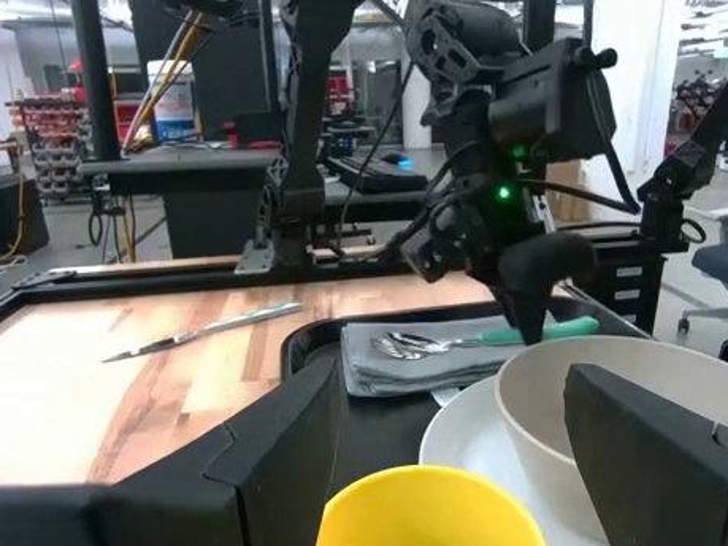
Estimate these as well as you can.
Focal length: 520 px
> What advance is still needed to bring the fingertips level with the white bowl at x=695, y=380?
21.6 cm
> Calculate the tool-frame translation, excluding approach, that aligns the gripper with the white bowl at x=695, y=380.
19.0 cm right / 12.3 cm down
